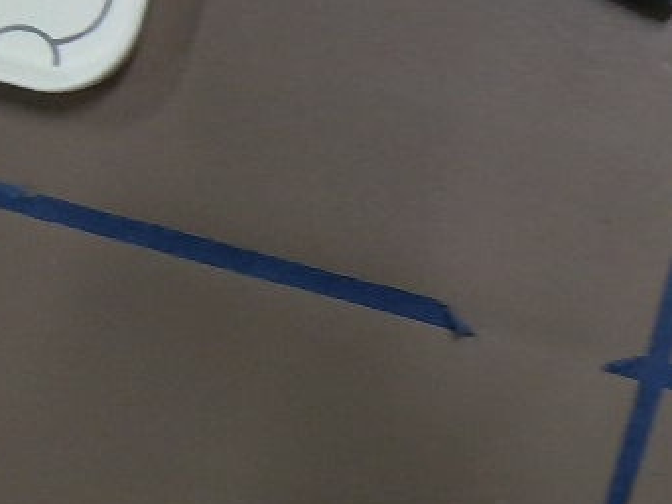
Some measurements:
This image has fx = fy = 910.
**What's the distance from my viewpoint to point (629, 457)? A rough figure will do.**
around 0.35 m

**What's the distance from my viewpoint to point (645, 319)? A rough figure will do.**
around 0.35 m

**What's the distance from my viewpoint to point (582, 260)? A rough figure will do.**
around 0.35 m

